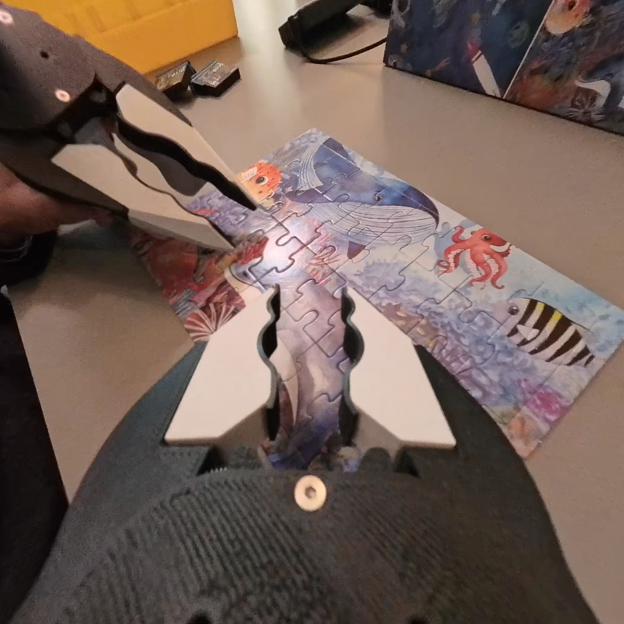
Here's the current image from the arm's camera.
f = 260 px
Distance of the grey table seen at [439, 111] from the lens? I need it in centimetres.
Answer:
26.8cm
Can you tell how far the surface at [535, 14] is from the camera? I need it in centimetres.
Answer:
22.0cm
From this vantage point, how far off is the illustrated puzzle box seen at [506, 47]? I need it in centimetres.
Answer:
24.2cm
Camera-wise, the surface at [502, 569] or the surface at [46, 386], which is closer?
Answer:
the surface at [502, 569]
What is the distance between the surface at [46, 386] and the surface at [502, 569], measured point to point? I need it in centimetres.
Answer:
25.1cm
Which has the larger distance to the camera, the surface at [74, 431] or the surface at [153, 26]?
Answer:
the surface at [153, 26]
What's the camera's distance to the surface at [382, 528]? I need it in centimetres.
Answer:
4.5cm
